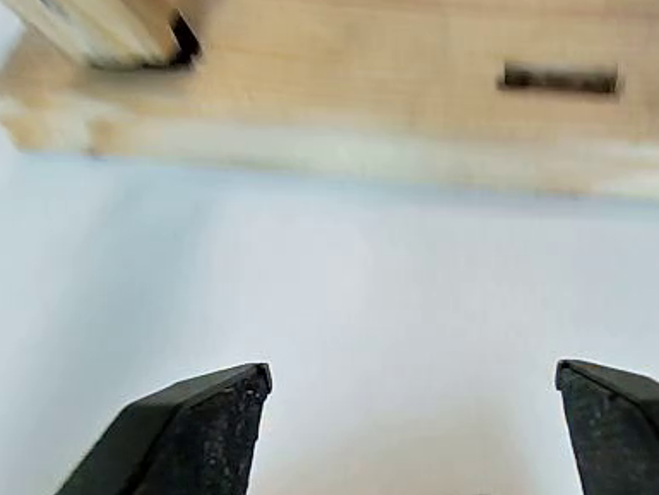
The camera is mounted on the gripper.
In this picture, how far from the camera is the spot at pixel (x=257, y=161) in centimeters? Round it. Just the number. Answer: 19
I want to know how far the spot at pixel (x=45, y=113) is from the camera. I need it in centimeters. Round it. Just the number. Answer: 19
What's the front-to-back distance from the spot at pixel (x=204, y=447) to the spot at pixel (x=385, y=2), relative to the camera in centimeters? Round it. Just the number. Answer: 12
